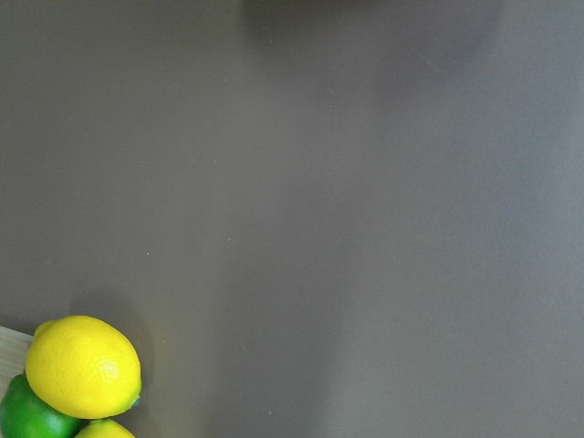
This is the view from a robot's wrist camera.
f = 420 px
How far from the camera would you say point x=70, y=59 is?
Answer: About 380 mm
Distance of point x=208, y=352 from the lens?
Answer: About 344 mm
Distance between point x=427, y=380 and point x=452, y=72 please
Answer: About 232 mm
Tell me: point x=427, y=380 or point x=140, y=147, which is nearer the camera?
Answer: Point x=427, y=380
Tell me how far into the scene point x=179, y=381 sits, measured from the camera.
Answer: About 347 mm
How far away from the viewer does point x=173, y=180 sit?
Answer: About 356 mm
